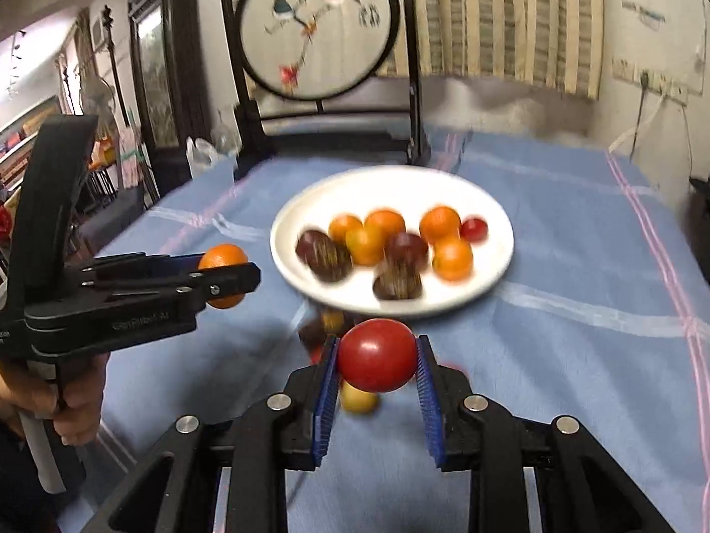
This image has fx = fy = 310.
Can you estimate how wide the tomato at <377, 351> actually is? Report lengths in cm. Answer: About 2.9 cm
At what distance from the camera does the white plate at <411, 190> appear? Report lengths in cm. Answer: About 40.6 cm
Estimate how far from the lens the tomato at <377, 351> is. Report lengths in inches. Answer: About 4.3 in
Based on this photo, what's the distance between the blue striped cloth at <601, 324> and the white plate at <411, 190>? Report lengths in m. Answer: About 0.285 m
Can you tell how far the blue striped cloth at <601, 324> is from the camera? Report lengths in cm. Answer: About 22.9 cm
